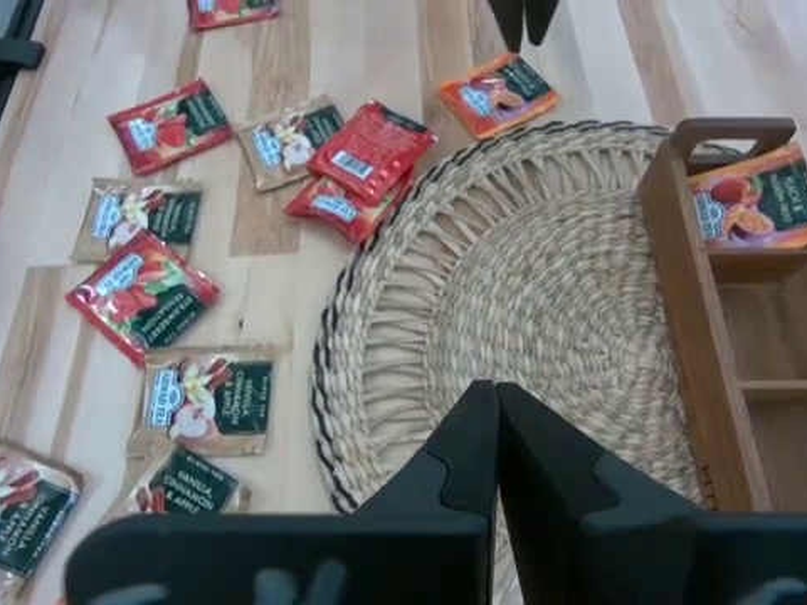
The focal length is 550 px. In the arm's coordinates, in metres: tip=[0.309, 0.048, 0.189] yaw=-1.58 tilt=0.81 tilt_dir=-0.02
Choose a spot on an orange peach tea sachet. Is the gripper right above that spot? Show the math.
Orange peach tea sachet: pixel (760, 207)
Spot straight below the gripper: (456, 508)
Gap right in the image ≈ 0.177 m
Gap up in the image ≈ 0.162 m
Image right, in the arm's axes = (cos(yaw), sin(yaw)) = (cos(-1.58), sin(-1.58)) = (-0.009, -1.000)
Image up, in the arm's axes = (-sin(yaw), cos(yaw)) = (1.000, -0.009)
Move = gap right × image right + gap up × image up = 0.177 × (-0.009, -1.000) + 0.162 × (1.000, -0.009) = (0.160, -0.178) m
Target = tip + move = (0.309, 0.048) + (0.160, -0.178) = (0.469, -0.130) m
Length of the move = √(0.160² + (-0.178)²) = 0.239 m
Lined up (within 0.02 m)? 0.239 ≥ 0.02, so no
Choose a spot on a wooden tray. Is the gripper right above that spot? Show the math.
Wooden tray: pixel (797, 446)
Spot straight below the gripper: (456, 508)
Gap right in the image ≈ 0.188 m
Gap up in the image ≈ 0.032 m
Image right, in the arm's axes = (cos(yaw), sin(yaw)) = (cos(-1.58), sin(-1.58)) = (-0.009, -1.000)
Image up, in the arm's axes = (-sin(yaw), cos(yaw)) = (1.000, -0.009)
Move = gap right × image right + gap up × image up = 0.188 × (-0.009, -1.000) + 0.032 × (1.000, -0.009) = (0.030, -0.188) m
Target = tip + move = (0.309, 0.048) + (0.030, -0.188) = (0.339, -0.140) m
Length of the move = √(0.030² + (-0.188)²) = 0.190 m
Lined up (within 0.02 m)? 0.190 ≥ 0.02, so no
